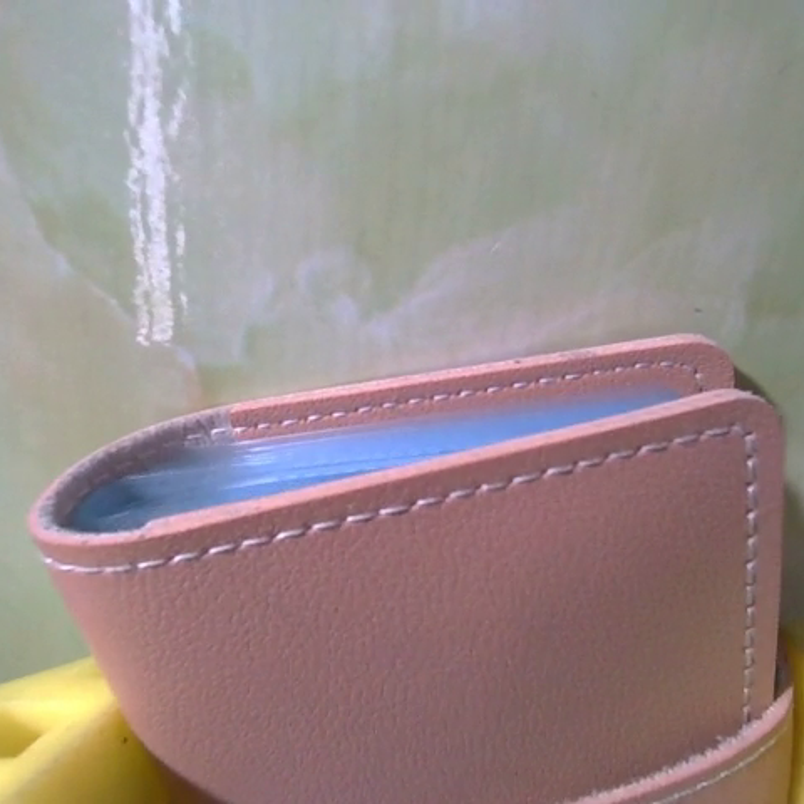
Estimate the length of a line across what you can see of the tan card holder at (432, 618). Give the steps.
Physical span ~ 6.8 cm
Edge pixels: (62, 596), (780, 568)
Span in pixels = sqrt((780 - 62)**2 + (596 - 568)**2) = 719 px
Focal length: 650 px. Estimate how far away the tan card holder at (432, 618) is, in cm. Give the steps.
Depth = focal length * physical span / span in pixels = 650 * 6.8 / 719 = 6.1 cm
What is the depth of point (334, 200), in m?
0.070
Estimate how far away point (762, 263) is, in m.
0.074
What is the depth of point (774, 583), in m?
0.067
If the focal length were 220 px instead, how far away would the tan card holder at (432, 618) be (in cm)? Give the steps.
Depth = focal length * physical span / span in pixels = 220 * 6.8 / 719 = 2.1 cm
